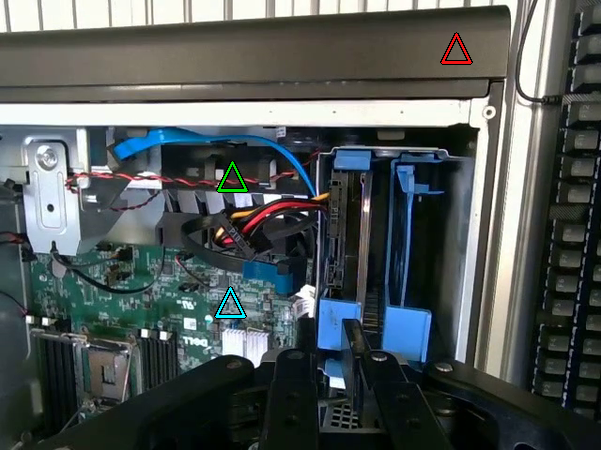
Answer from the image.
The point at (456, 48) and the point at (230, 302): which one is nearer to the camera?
the point at (456, 48)

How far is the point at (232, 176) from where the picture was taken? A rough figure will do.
24 centimeters

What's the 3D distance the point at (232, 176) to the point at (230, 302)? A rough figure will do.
15 centimeters

